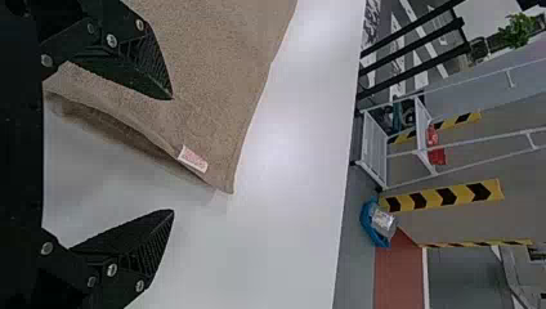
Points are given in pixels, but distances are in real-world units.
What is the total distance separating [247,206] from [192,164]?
3.55 inches

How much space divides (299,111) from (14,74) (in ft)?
1.134

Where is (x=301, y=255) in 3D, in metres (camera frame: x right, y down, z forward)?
(0.030, 0.123, 0.336)

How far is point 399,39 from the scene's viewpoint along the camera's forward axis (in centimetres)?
406.7

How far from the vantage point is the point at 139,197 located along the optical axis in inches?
8.85

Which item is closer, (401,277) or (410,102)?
(401,277)

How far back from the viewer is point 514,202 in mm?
1726

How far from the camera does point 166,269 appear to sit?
225 mm

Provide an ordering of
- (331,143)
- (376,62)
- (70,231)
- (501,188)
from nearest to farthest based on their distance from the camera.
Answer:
(70,231) < (331,143) < (501,188) < (376,62)

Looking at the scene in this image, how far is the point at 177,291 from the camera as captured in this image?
0.739ft

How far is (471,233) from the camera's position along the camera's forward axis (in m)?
2.131

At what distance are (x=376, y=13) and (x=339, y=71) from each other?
365.1 centimetres

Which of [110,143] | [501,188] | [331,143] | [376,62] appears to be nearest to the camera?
[110,143]

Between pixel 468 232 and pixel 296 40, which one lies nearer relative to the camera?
pixel 296 40

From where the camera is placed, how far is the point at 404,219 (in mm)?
2210

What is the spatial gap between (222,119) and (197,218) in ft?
0.355

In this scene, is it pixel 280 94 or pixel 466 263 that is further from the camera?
pixel 466 263

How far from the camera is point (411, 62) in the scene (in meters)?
4.104

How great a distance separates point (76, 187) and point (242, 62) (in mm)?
229

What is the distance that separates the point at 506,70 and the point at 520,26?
26.370ft

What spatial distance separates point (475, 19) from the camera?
8.186 meters

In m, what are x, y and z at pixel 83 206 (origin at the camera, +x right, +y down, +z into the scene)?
(-0.138, 0.038, 0.196)

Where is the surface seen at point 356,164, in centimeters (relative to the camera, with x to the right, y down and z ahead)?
(58.5, 8.0, 207.7)
